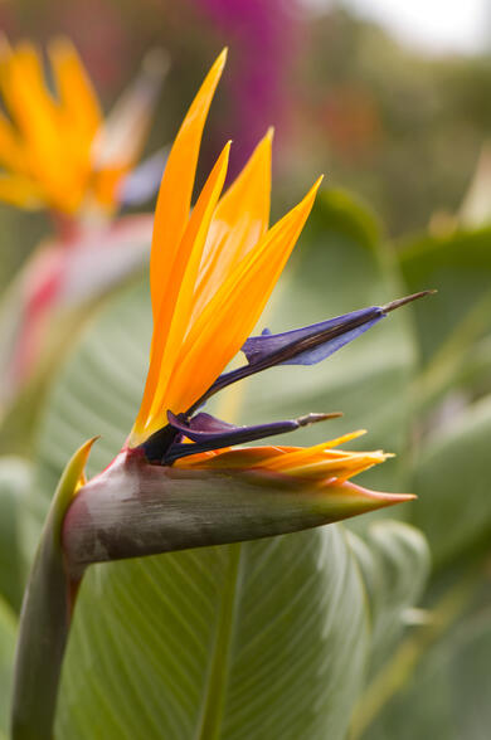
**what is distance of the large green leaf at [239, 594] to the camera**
approximately 58.8 centimetres

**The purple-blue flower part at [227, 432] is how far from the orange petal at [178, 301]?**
approximately 5.9 centimetres

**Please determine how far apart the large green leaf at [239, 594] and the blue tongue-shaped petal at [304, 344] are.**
approximately 14.1 centimetres

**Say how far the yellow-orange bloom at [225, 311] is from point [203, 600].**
approximately 14.8 centimetres

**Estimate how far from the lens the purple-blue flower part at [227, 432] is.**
approximately 49.8 centimetres

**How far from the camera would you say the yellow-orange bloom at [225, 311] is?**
approximately 51.4 centimetres

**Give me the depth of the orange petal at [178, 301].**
approximately 51.6 centimetres

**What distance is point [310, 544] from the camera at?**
approximately 57.5 centimetres

